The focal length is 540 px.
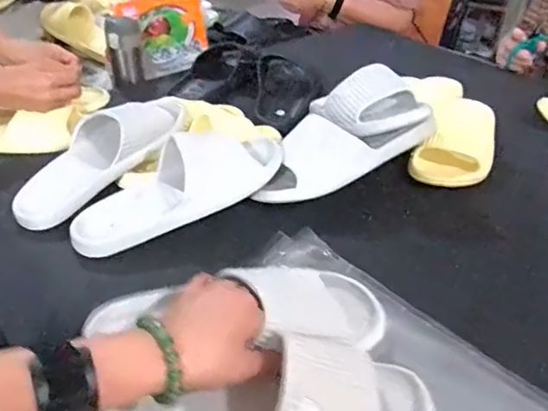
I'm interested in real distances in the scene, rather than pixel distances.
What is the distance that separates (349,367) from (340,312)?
0.08 metres

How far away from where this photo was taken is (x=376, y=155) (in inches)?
27.24

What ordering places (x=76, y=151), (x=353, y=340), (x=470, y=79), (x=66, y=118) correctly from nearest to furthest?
1. (x=353, y=340)
2. (x=76, y=151)
3. (x=66, y=118)
4. (x=470, y=79)

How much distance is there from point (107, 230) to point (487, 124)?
0.56m

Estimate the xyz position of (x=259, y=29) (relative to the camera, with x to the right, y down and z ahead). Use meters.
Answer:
(-0.040, -0.498, 1.530)

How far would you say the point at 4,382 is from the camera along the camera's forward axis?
32.3 cm

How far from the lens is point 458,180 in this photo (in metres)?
0.73

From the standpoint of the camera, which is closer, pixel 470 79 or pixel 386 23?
pixel 470 79

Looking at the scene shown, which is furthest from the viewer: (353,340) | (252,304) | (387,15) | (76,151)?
(387,15)

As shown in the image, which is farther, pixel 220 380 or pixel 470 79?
pixel 470 79

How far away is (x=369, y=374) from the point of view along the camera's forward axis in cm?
43.2

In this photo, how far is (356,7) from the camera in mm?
1416

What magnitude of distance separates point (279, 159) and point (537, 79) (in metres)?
0.82

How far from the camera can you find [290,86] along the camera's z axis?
0.94 meters

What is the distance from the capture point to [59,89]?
81.3cm

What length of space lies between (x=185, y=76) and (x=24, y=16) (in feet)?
2.33

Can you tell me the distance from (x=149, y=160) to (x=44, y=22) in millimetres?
843

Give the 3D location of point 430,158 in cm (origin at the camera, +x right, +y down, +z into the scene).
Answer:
(21.3, -6.4, 73.4)

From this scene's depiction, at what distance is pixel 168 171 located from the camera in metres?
0.66

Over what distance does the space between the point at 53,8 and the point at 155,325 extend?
1264 millimetres

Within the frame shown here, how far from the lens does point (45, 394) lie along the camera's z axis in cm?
32.3

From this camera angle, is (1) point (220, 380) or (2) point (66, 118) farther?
(2) point (66, 118)

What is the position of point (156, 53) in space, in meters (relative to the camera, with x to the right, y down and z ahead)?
(-0.241, -0.310, 1.105)
